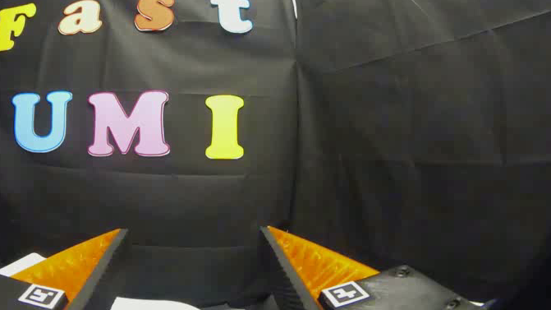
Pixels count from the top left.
**Point (192, 21): more than 700 millimeters from the lens or not? Return a boolean.**
true

**How far away from the viewer does point (185, 235) sit? Reply in plain English.**
The camera sees point (185, 235) at a depth of 1112 millimeters.

**does the camera sit more than 600 millimeters from point (309, 182)
Return a boolean.**
true

**Has point (113, 208) got more than 2000 millimeters of space between it and the camera? Return a boolean.**
false

**What's the distance to point (245, 303) from the camera position? Reply in plain English.**
In this image, the depth of point (245, 303) is roughly 1276 millimeters.

**Give me the depth of point (230, 82). Reply in plain English.**
The range from the camera to point (230, 82) is 1130 millimeters.

**Camera distance of point (308, 16)? Reply in plain English.**
In this image, the depth of point (308, 16) is roughly 1105 millimeters.

